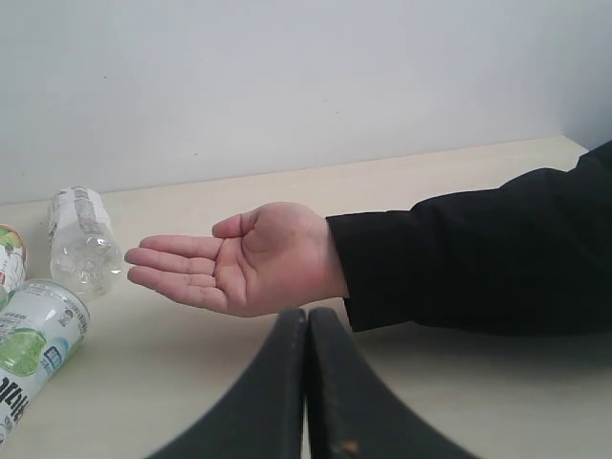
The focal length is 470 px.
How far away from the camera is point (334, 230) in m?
0.303

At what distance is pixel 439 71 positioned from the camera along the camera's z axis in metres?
0.625

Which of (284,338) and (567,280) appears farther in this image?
(567,280)

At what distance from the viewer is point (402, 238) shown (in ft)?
0.966

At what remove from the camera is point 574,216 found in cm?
27.7

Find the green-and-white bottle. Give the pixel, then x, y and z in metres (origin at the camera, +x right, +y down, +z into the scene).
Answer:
(30,344), at (-0.197, 0.096, 0.341)

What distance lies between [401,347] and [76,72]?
18.66 inches

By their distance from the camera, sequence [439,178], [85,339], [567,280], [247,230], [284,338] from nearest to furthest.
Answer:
[284,338], [567,280], [247,230], [85,339], [439,178]

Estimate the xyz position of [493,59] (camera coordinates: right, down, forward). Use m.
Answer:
(0.250, -0.200, 0.629)

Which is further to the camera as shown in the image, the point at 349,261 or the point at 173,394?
the point at 173,394

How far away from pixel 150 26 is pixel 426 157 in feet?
1.305

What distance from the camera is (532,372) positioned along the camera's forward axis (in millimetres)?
345

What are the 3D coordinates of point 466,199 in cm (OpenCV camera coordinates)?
(10.5, -0.7, 30.6)

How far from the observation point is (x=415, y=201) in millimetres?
568

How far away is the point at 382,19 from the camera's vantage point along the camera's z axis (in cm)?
57.8

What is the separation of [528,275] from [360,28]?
0.402 m

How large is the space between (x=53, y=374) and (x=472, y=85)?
0.584 meters

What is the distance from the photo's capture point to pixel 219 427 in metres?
0.068

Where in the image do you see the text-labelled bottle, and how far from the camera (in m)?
(81,239), 0.458 m
